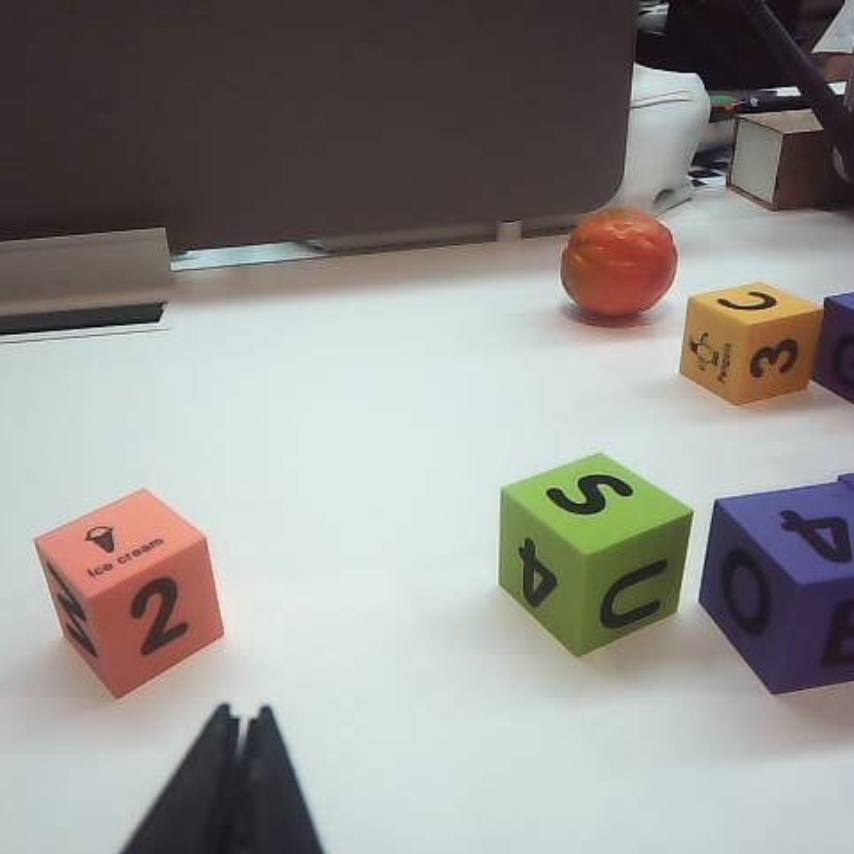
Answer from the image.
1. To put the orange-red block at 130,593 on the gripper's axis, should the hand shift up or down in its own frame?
down
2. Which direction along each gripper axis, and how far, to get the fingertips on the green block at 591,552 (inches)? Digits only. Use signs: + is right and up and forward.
(+4.0, -4.2, +6.3)
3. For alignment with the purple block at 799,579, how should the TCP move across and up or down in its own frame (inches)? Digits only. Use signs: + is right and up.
(+6.4, -3.9)
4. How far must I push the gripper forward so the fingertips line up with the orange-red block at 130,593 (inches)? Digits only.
6.2
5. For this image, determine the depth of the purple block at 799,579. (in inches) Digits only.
10.4
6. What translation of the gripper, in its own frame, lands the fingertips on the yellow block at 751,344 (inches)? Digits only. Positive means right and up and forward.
(+9.4, -4.5, +13.7)
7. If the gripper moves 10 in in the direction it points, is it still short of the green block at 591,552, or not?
no
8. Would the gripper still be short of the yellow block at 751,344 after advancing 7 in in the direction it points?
yes
